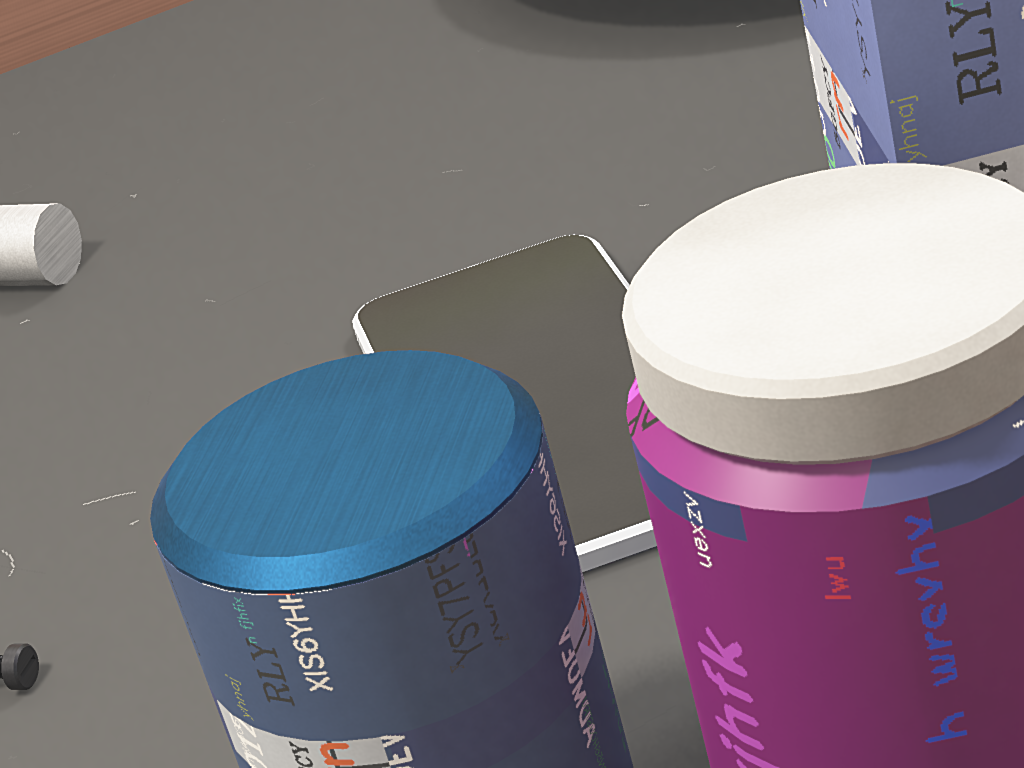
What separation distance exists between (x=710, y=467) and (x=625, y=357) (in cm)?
28.0

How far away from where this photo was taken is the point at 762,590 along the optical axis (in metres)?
0.357

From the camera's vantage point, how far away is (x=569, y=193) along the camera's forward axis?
29.31 inches

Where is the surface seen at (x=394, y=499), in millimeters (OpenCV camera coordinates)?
(-20, 20, 409)

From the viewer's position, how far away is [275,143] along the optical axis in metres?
0.831

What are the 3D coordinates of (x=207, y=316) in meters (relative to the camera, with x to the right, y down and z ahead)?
(-0.095, -0.021, 0.729)

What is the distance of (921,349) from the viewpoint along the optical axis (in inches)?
13.27

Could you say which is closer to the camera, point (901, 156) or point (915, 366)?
point (915, 366)

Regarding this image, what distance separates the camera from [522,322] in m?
0.663

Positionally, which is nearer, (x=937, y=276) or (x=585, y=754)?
(x=937, y=276)

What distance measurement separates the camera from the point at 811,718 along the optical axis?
367 millimetres

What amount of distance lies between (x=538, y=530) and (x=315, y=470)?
0.042 metres

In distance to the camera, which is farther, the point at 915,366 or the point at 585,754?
the point at 585,754

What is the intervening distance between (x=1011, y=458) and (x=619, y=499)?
0.239 metres

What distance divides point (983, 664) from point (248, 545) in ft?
0.421

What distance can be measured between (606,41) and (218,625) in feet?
1.529

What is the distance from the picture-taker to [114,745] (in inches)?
21.75

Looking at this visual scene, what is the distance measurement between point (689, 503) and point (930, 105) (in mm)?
92

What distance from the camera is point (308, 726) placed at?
1.369ft

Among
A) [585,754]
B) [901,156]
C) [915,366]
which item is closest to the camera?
[915,366]

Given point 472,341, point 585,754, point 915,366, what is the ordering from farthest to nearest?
1. point 472,341
2. point 585,754
3. point 915,366

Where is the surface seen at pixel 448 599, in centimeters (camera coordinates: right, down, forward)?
(-1.1, 3.7, 40.5)

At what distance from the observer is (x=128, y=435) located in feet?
2.221
